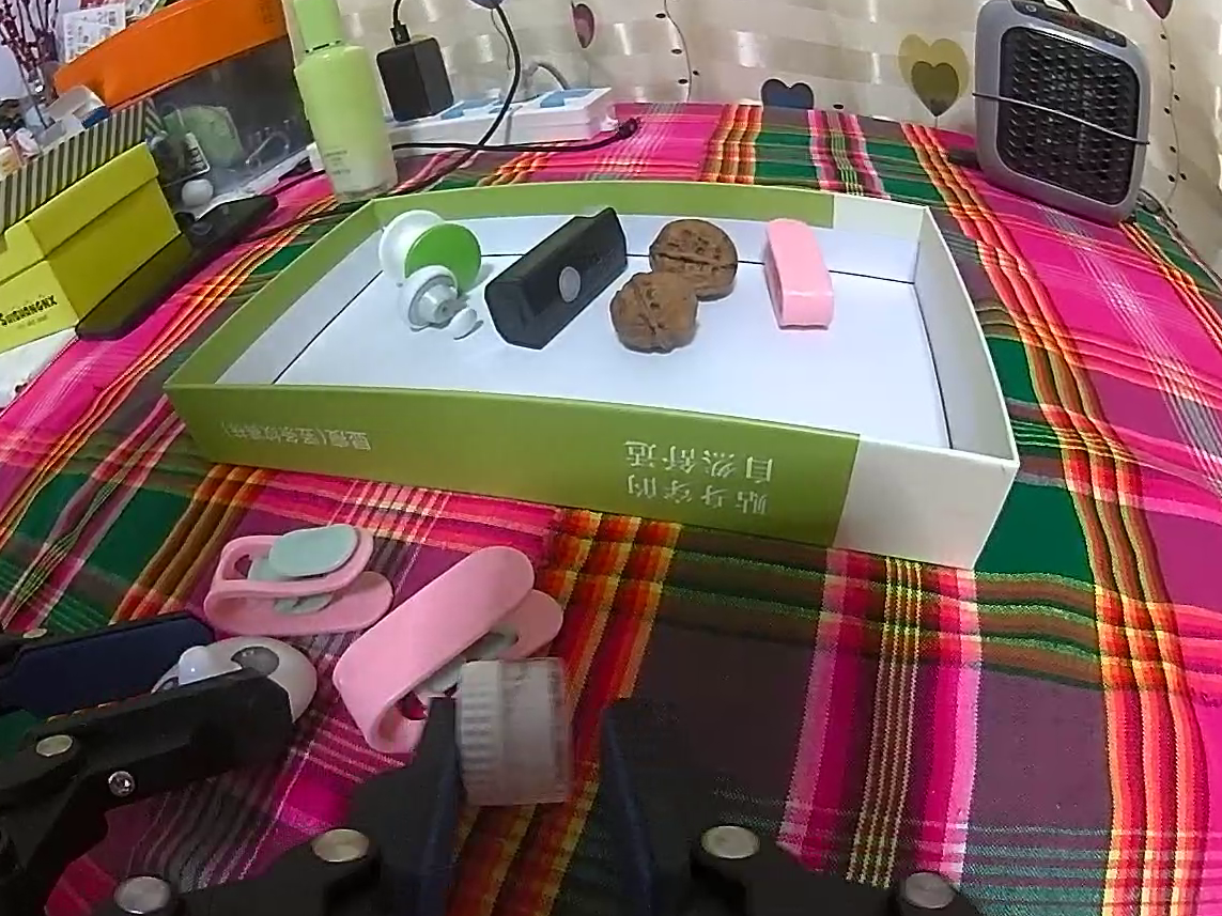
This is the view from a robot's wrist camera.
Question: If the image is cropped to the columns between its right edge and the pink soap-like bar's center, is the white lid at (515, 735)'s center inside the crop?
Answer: No.

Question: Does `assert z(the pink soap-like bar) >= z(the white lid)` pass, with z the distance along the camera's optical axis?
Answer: Yes.

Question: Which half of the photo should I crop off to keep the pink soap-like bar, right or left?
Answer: Left.

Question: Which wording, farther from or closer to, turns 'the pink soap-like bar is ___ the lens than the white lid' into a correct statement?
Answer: Farther from.

